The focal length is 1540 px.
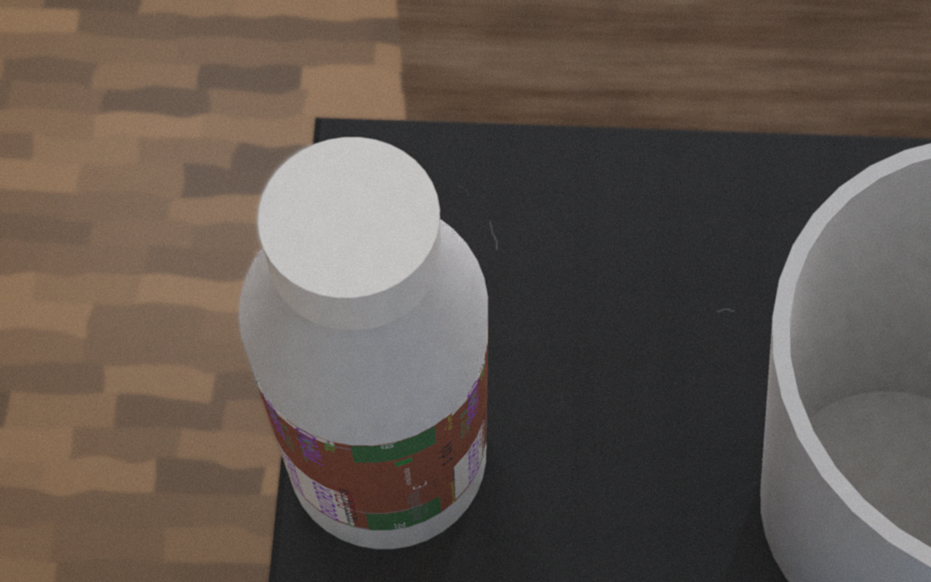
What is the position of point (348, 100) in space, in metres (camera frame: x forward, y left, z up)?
(1.367, 0.104, 0.169)

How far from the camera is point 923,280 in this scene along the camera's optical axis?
1.058 ft

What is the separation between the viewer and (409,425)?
0.282 metres

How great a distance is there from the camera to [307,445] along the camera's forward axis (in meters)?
0.296

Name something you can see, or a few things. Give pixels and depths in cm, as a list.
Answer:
- bottle (369, 343): 26.4 cm

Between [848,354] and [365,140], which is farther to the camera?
[848,354]

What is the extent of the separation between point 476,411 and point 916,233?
0.095 m

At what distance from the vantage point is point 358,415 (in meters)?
0.275

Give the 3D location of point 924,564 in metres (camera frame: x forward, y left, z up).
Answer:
(0.254, -0.076, -0.045)

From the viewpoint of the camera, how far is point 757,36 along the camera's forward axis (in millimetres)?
801

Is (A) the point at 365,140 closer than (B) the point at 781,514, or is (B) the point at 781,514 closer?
(A) the point at 365,140

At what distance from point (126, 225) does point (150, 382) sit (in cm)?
14.8

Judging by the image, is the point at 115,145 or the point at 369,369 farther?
the point at 115,145

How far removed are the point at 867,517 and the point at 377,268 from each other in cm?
9.2

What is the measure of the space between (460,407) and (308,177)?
0.059 m

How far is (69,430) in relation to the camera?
4.053 feet

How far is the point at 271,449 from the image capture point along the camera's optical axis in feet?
4.026

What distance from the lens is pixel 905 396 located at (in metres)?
0.361
